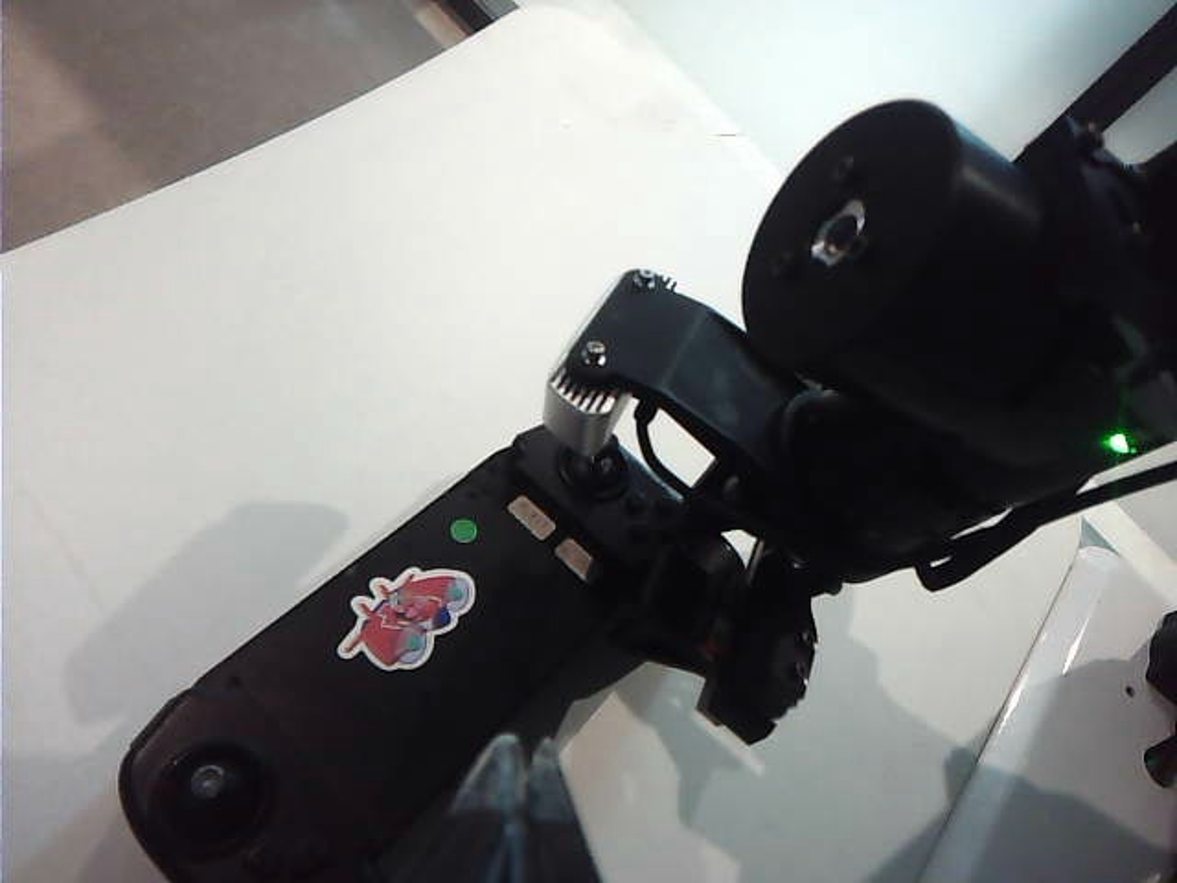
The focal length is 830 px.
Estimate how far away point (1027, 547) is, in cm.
46.4
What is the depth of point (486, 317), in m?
0.40
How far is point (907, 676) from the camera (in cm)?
39.5
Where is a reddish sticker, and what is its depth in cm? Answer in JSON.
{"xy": [411, 607], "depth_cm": 28.6}
